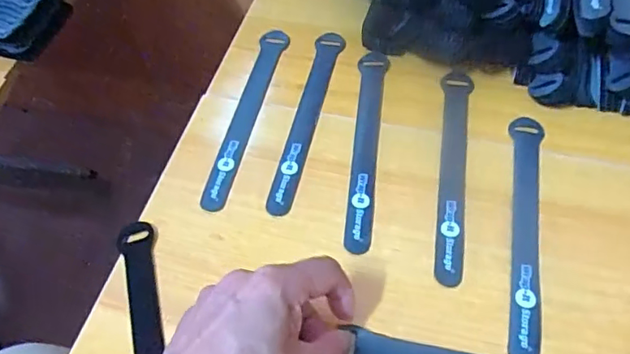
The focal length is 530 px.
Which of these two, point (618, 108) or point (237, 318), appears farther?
point (618, 108)

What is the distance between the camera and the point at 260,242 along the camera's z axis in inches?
15.25

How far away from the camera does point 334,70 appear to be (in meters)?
0.48

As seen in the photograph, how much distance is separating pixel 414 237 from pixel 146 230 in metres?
0.20

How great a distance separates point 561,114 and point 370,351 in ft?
0.83

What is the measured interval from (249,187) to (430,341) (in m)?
0.17

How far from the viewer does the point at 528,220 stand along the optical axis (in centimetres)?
38.5

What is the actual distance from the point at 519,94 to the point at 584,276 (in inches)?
6.60

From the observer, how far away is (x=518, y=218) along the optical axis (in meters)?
0.39

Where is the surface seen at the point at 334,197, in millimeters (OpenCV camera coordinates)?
(14, 16, 404)

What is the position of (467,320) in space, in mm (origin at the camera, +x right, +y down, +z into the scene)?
(99, 93, 346)

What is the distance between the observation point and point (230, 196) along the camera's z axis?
0.41 meters

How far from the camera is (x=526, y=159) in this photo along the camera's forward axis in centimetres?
41.4

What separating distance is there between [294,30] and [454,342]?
0.32 metres

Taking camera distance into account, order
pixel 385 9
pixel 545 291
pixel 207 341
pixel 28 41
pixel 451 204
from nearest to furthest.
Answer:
pixel 207 341
pixel 545 291
pixel 451 204
pixel 385 9
pixel 28 41

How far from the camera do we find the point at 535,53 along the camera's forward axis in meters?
0.44

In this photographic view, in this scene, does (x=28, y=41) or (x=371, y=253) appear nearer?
(x=371, y=253)

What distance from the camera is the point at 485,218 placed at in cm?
38.8

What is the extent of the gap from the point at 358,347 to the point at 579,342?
0.448 ft

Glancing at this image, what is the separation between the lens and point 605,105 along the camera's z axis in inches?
17.17

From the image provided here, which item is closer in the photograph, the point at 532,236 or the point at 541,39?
the point at 532,236

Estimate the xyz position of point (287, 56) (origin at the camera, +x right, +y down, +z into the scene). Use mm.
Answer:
(-25, -112, 497)

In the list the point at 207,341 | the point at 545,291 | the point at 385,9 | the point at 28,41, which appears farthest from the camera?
the point at 28,41
